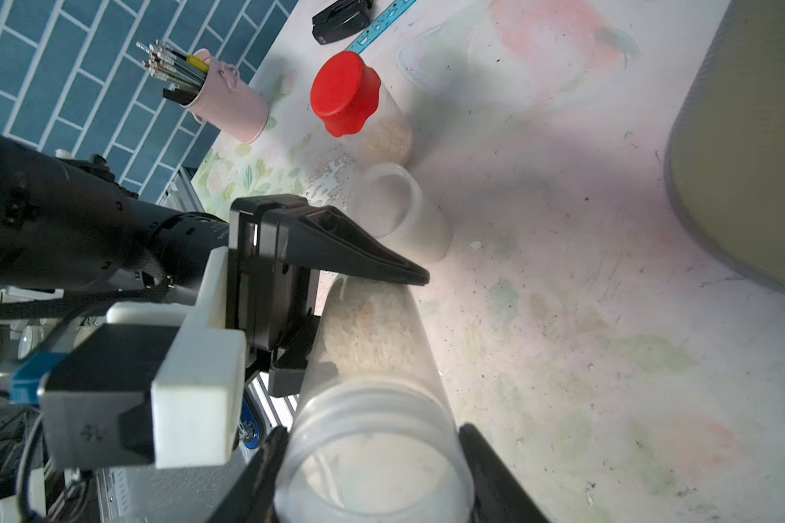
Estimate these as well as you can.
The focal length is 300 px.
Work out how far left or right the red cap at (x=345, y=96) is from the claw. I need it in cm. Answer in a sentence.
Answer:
Measured left/right from the fingertips, the red cap at (x=345, y=96) sits 2.3 cm to the left.
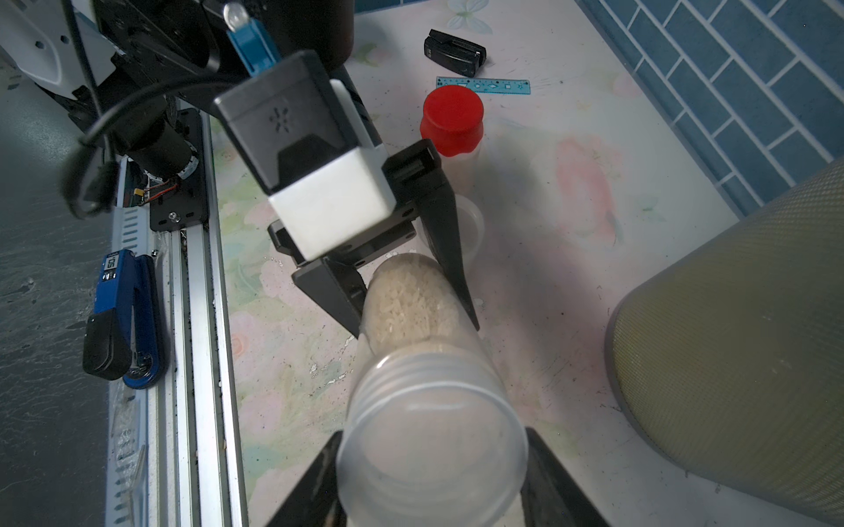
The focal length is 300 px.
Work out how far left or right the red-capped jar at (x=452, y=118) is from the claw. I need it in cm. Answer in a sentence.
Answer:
Measured left/right from the fingertips, the red-capped jar at (x=452, y=118) sits 2.6 cm to the right.
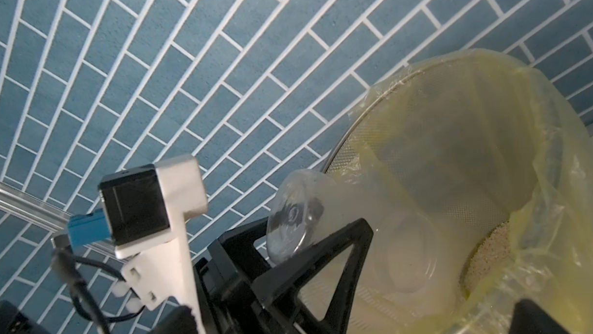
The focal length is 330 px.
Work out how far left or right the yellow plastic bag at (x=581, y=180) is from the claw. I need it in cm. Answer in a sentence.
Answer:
Measured left/right from the fingertips, the yellow plastic bag at (x=581, y=180) sits 11.8 cm to the right.
